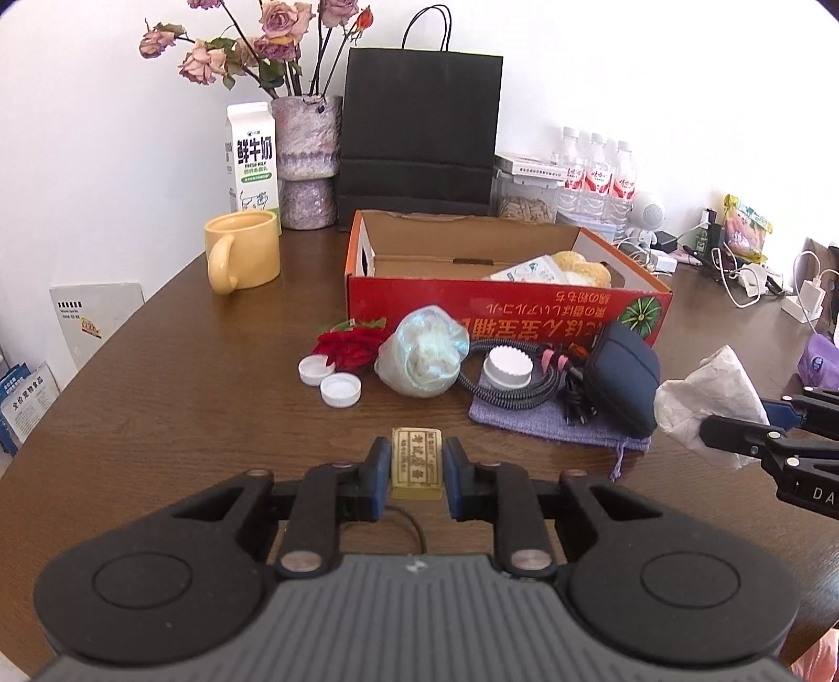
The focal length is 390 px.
- After swapping the iridescent plastic ball with the navy pouch, is the iridescent plastic ball on the left or right side of the navy pouch, as seen by the camera? Answer in JSON.
- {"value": "right"}
- To blur out the part of the purple cloth bag @ 556,425 for privacy, which half of the image can stay sharp, left or right? Answer in JSON.
- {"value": "left"}
- If the image is rotated 180 degrees, which side of the navy pouch does the red flower @ 352,343 end up on: right or left? Answer in JSON.
- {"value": "right"}
- In image coordinates where y increases downward, which object has the bigger y value: the small tan block @ 416,460 or the iridescent plastic ball? Answer in JSON.
- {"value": "the small tan block"}
- Moving your eyes downward from the top of the picture, which do you hit first: the small tan block @ 416,460 or the red flower @ 352,343? Answer in JSON.
- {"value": "the red flower"}
- Pushing the purple cloth bag @ 556,425 from its left side in the image, would it travel toward the middle or the edge of the photo? Answer in JSON.
- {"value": "the edge"}
